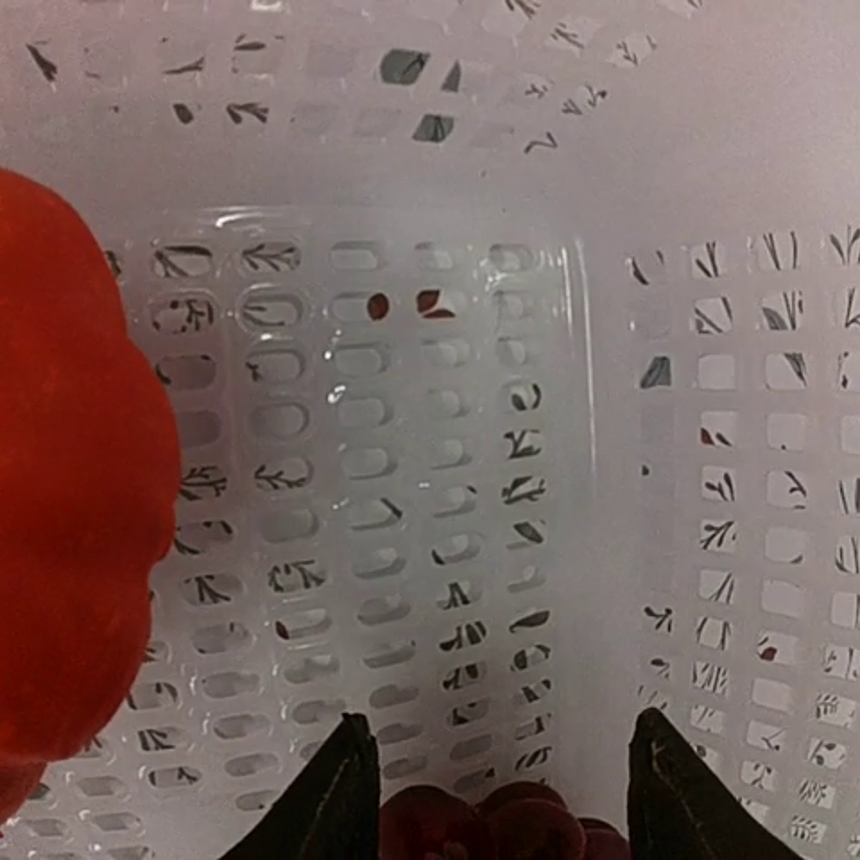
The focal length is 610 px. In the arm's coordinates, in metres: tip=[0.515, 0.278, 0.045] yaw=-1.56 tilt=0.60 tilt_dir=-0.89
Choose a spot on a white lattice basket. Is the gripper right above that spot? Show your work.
White lattice basket: pixel (601, 341)
Where the gripper would land: (430, 666)
Offset right in the picture ≈ 0.039 m
Offset up in the picture ≈ 0.067 m
Picture right, in the arm's axes = (cos(yaw), sin(yaw)) = (cos(-1.56), sin(-1.56)) = (0.011, -1.000)
Picture up, in the arm's axes = (-sin(yaw), cos(yaw)) = (1.000, 0.011)
Move = offset right × picture right + offset up × picture up = 0.039 × (0.011, -1.000) + 0.067 × (1.000, 0.011) = (0.067, -0.038) m
Goal = tip + move = (0.515, 0.278) + (0.067, -0.038) = (0.582, 0.240) m
Distance to move = √(0.067² + (-0.038)²) = 0.077 m
Lined up (within 0.02 m)? 0.077 ≥ 0.02, so no
